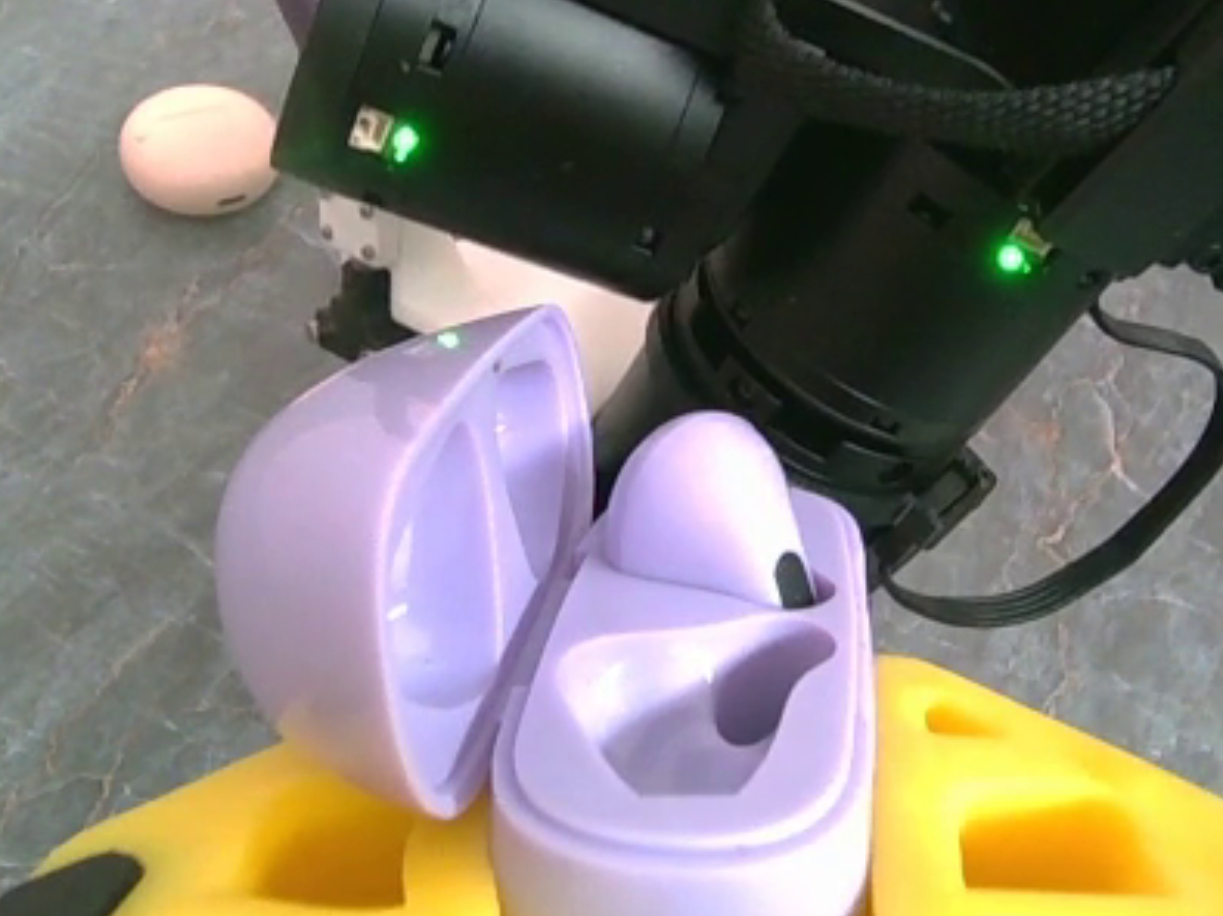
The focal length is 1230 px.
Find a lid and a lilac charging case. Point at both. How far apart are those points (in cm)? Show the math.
Lid: pixel (405, 513), depth: about 6.2 cm
Lilac charging case: pixel (433, 628), depth: about 6.9 cm
Gap across the image: about 0.8 cm
Depth gap = 6.9 - 6.2 = 0.7 cm
Distance = sqrt(gap across the image^2 + depth gap^2) = sqrt(0.8^2 + 0.7^2) = 1.1 cm
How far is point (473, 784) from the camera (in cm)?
6.5
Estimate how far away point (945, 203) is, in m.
0.169
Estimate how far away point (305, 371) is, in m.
0.362
